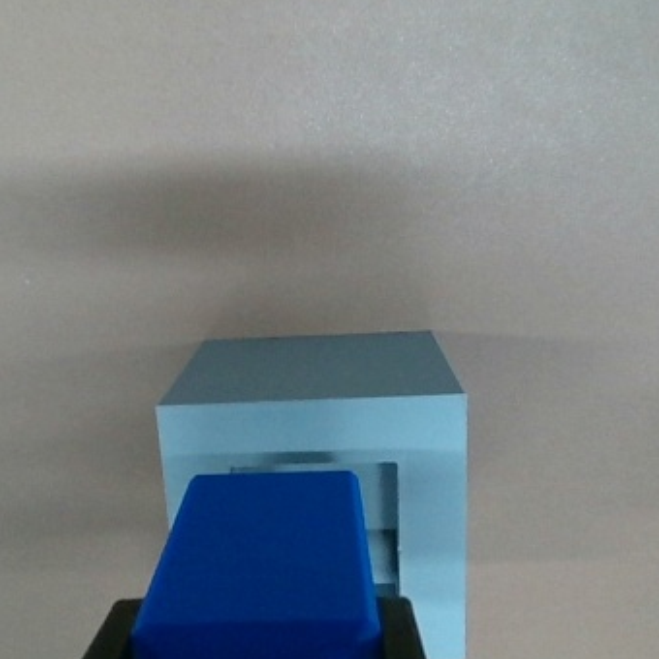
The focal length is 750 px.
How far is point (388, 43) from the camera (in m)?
0.263
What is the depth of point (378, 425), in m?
0.216
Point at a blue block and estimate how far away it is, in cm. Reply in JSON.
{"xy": [256, 630], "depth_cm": 12.8}
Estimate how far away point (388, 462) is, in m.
0.224
